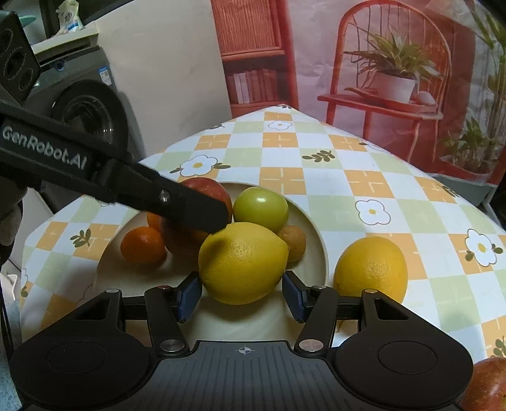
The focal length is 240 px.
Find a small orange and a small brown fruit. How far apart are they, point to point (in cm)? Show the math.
Small orange: pixel (141, 246), depth ≈ 19.4 cm
Small brown fruit: pixel (290, 234), depth ≈ 18.4 cm
Gap in the image plane ≈ 12.7 cm
Depth gap = 19.4 - 18.4 = 1.0 cm
Total distance = √(gap in the image plane² + depth gap²) = √(12.7² + 1.0²) = 12.7 cm
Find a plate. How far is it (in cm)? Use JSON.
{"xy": [262, 320], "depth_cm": 16.0}
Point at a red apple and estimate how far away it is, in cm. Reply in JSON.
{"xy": [182, 242], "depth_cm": 17.7}
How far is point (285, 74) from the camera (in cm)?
57.9
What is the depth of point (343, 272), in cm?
14.1
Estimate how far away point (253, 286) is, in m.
0.128
